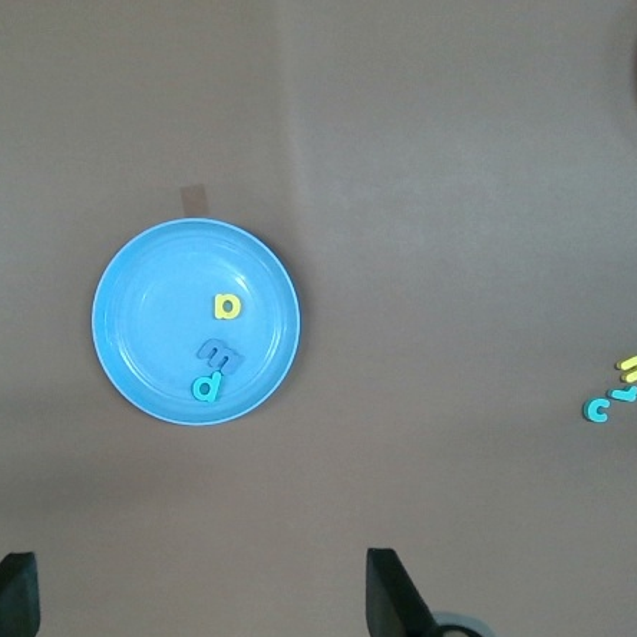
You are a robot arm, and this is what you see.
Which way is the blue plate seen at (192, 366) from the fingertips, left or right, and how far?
Left by 3.7cm.
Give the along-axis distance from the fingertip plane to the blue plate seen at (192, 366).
39.0cm.
